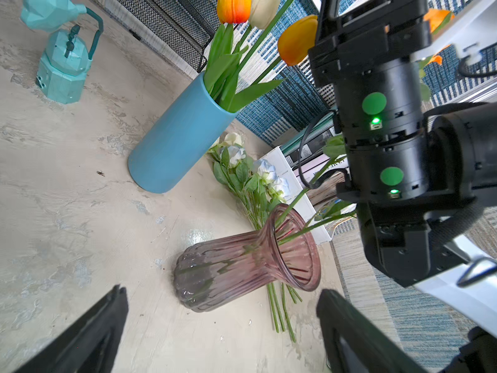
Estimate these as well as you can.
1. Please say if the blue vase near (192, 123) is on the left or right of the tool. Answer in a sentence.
The blue vase near (192, 123) lies to the gripper's left.
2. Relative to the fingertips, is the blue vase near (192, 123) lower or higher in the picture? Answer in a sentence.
In the picture, the blue vase near (192, 123) appears higher than the fingertips.
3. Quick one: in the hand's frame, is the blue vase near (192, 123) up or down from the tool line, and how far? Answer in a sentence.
In the tool frame, the vertical correction needed to align with the blue vase near (192, 123) is 1.0in up.
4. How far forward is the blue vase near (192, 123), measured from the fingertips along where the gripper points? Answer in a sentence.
Along the tool axis, the blue vase near (192, 123) sits beyond the tool tip by 8.6in.
